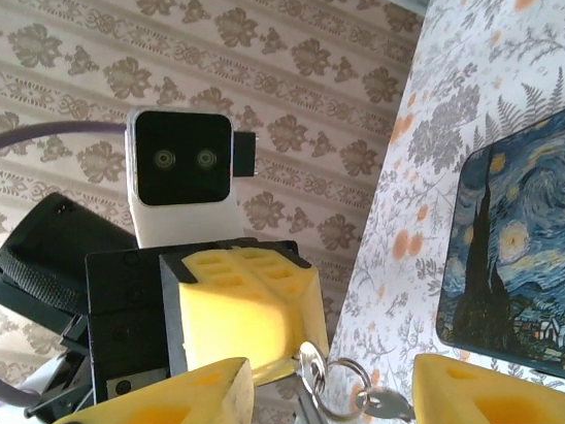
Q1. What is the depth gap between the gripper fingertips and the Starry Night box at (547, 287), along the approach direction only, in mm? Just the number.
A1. 82

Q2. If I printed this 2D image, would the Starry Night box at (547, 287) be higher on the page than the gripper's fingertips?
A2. yes

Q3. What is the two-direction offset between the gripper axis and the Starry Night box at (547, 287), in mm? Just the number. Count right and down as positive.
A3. (+100, +33)

